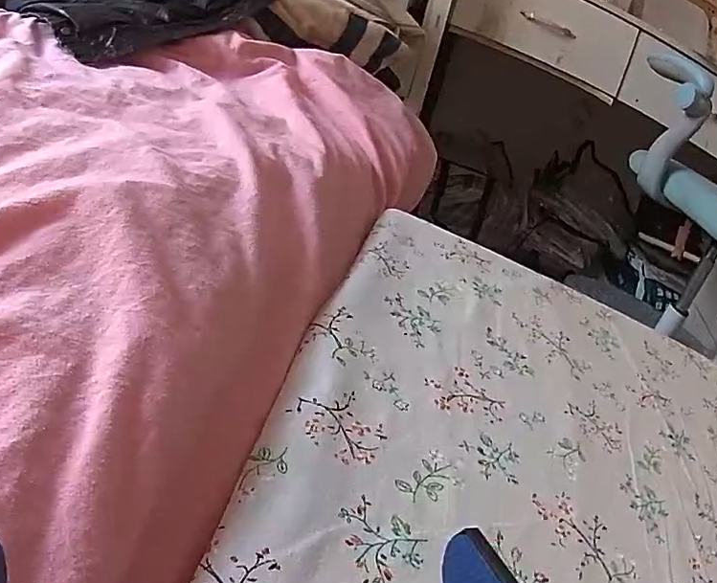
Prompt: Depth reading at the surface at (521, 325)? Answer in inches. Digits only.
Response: 18.7

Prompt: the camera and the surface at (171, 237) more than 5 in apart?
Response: Yes

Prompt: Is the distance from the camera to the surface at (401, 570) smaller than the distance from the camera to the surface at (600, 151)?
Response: Yes

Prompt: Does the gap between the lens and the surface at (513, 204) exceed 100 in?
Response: No

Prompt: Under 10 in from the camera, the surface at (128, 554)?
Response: Yes

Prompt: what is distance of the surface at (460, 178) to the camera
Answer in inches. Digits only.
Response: 62.8

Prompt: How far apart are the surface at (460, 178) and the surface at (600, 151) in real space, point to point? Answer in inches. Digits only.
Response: 21.0

